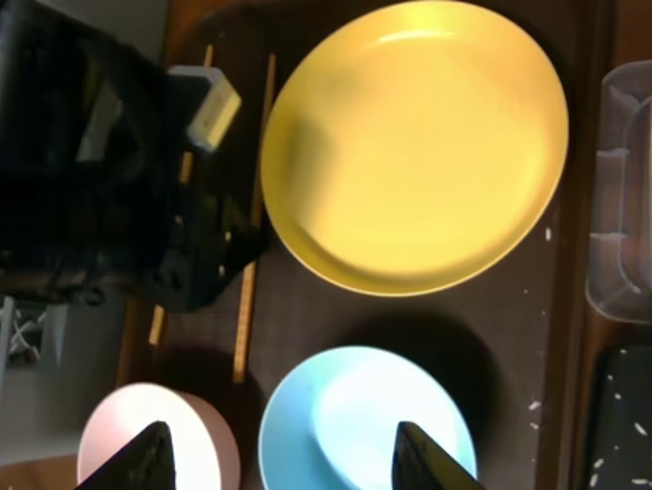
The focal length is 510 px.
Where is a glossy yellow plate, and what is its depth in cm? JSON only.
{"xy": [415, 151], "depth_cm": 32.1}
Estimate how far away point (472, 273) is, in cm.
28.2
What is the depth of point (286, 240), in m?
0.34
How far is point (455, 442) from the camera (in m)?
0.28
